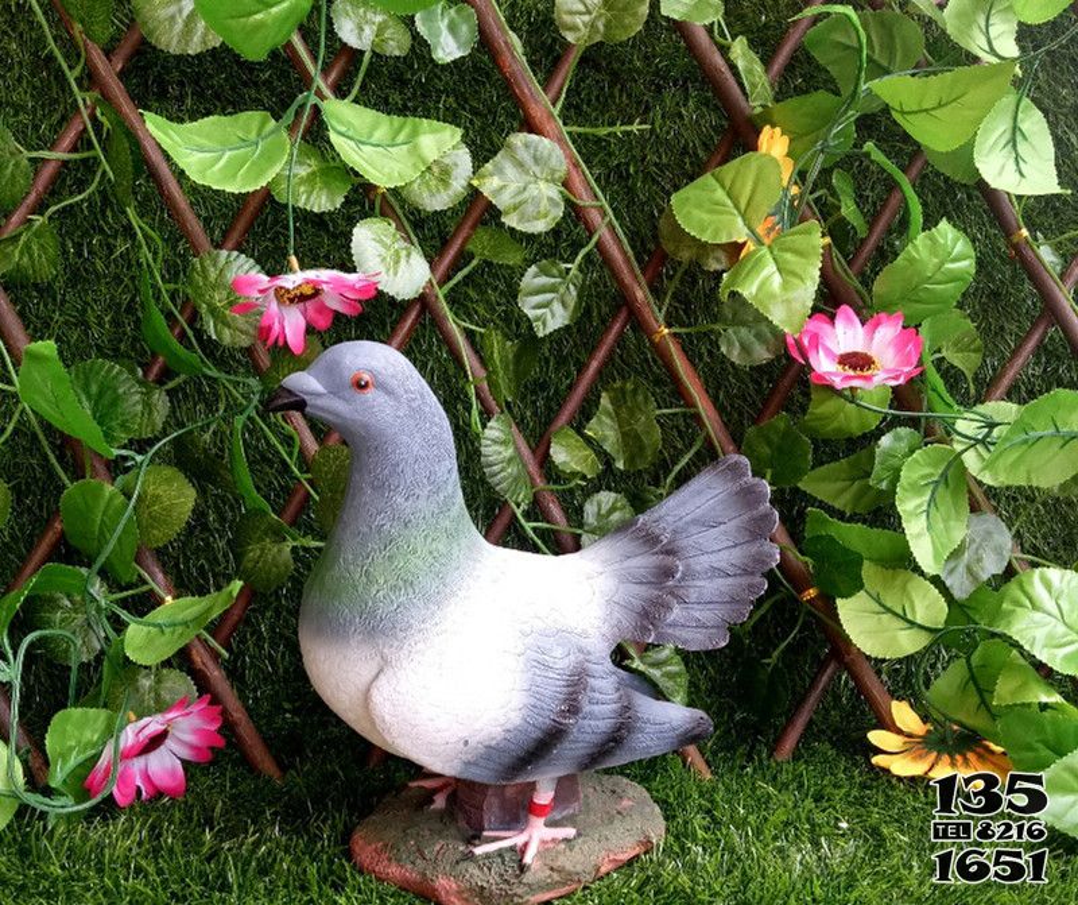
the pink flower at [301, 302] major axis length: 7.6 cm
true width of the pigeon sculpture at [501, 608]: 27.3 cm
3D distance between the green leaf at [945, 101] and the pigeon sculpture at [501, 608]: 36.2 cm
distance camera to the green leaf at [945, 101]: 108.6 cm
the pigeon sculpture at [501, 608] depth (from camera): 102.9 cm
